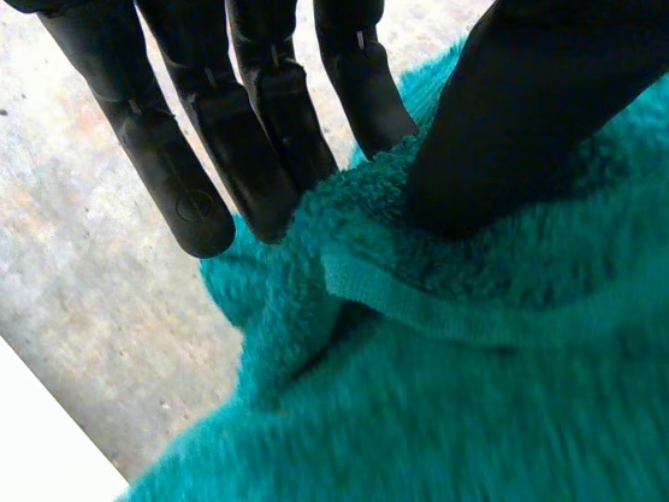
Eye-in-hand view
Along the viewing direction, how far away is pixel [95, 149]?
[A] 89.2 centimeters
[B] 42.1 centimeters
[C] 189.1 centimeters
B
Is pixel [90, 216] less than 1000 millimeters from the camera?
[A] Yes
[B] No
A
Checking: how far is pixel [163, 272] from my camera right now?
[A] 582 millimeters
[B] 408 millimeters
B
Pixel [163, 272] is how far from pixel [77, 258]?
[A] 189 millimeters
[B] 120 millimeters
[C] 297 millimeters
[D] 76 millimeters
D
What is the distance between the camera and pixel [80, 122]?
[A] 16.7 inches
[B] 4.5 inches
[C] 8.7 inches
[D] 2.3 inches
A
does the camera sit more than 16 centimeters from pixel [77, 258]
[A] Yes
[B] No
A
